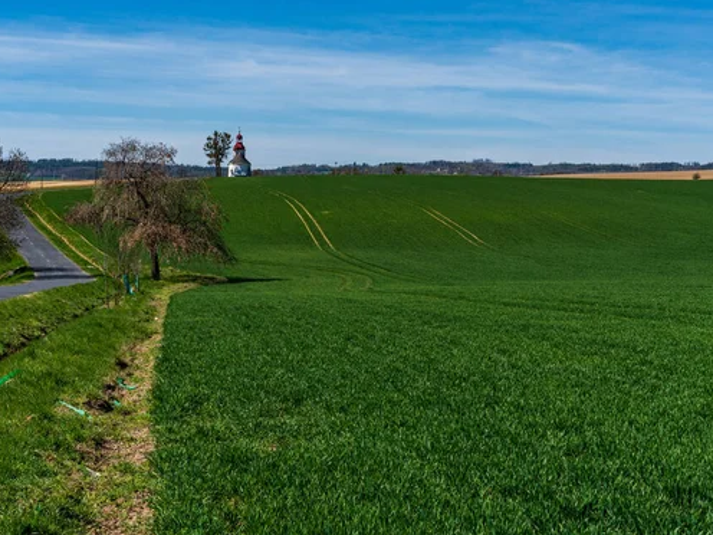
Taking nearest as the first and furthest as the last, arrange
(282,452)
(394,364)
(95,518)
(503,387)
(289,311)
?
(95,518) < (282,452) < (503,387) < (394,364) < (289,311)

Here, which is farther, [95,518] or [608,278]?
[608,278]

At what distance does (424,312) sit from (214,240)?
26773mm

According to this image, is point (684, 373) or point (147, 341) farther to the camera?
point (147, 341)

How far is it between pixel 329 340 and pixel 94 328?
26.6 ft

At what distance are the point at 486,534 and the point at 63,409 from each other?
31.0ft

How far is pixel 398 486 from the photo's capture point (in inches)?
336

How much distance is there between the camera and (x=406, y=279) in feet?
174

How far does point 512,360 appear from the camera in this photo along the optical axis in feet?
56.2

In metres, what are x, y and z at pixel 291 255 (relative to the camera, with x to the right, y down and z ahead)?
(-7.20, -1.34, 69.60)

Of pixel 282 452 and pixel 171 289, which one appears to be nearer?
pixel 282 452

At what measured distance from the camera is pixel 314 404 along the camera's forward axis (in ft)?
42.7

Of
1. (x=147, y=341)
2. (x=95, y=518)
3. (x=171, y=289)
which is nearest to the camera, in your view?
(x=95, y=518)

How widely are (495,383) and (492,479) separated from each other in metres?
5.92

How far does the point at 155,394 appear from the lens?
1412cm

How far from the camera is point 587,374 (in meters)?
15.3

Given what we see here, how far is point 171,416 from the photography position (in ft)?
41.2

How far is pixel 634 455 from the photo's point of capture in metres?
9.43

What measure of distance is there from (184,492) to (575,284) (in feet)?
122

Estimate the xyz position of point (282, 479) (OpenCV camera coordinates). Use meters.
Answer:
(-1.06, 3.05, 9.05)

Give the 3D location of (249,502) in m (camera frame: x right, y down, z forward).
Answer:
(-1.41, 3.11, 8.34)

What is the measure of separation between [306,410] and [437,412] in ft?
8.60

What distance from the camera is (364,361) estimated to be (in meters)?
17.1
